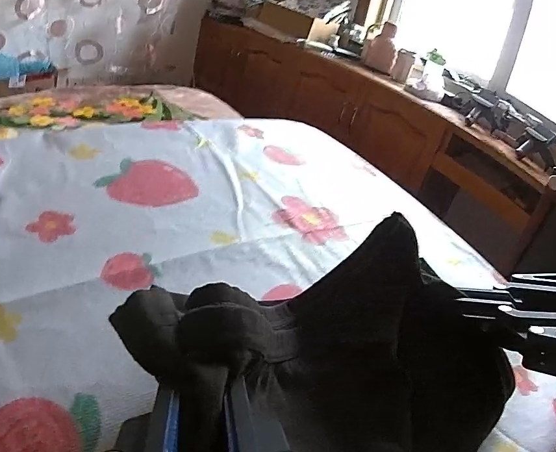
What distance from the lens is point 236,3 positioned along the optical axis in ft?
6.144

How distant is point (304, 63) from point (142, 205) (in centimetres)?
153.0

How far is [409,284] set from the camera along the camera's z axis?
0.632ft

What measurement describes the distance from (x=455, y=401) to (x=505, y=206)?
1166mm

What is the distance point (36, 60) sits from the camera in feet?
4.993

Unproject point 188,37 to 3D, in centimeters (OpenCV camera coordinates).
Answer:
(-44.8, -106.4, 201.8)

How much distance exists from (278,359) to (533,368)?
12.5 cm

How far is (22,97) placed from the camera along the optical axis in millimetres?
1070

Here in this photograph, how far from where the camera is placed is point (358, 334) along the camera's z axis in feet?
0.605

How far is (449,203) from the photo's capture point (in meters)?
1.654

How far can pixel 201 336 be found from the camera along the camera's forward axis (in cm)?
11.0

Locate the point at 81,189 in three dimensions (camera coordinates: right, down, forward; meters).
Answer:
(-0.148, -0.032, 0.278)

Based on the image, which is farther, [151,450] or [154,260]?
[154,260]

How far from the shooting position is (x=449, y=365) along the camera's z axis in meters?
0.188

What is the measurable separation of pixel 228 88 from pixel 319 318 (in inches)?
78.62

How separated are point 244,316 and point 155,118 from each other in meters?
1.161

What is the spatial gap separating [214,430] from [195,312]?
36mm

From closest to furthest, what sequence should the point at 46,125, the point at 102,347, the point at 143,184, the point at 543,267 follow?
the point at 102,347
the point at 143,184
the point at 543,267
the point at 46,125

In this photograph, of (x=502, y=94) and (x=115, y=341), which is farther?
(x=502, y=94)

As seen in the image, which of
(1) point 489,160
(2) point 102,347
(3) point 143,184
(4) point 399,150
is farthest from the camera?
(4) point 399,150

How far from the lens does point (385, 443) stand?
149 mm

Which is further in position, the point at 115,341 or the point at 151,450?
the point at 115,341

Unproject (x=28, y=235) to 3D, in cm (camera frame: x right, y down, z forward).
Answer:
(-15.8, 0.2, 22.0)
